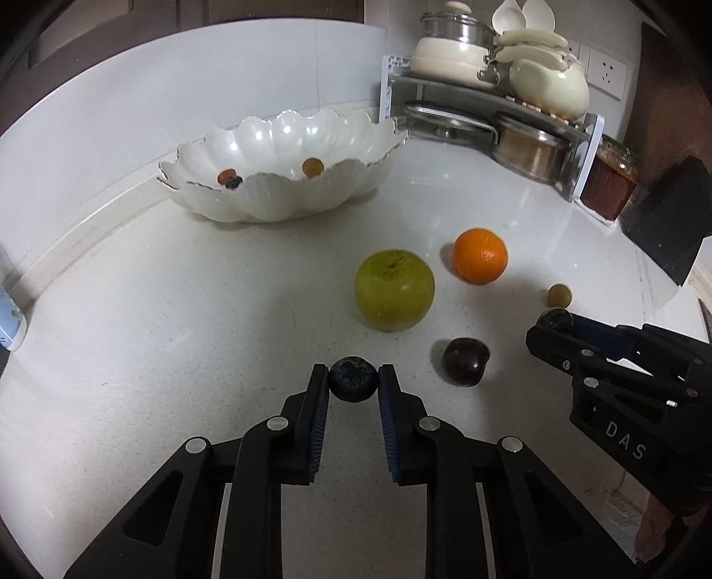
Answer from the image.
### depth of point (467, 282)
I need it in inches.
8.0

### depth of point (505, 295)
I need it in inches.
7.6

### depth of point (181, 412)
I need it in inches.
5.2

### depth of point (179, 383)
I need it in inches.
5.6

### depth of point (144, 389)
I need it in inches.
5.4

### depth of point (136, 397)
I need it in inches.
5.2

